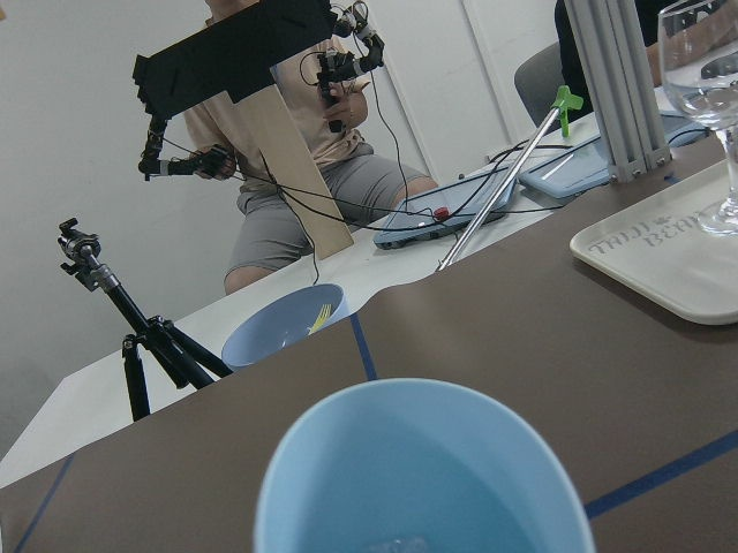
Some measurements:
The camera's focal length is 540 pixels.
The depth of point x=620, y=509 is 0.298 m.
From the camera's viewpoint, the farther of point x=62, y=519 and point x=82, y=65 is point x=82, y=65.
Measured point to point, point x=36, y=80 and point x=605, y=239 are 2.328 m apart.
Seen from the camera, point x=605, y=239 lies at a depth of 0.552 m.
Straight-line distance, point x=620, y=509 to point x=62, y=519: 0.538 m.
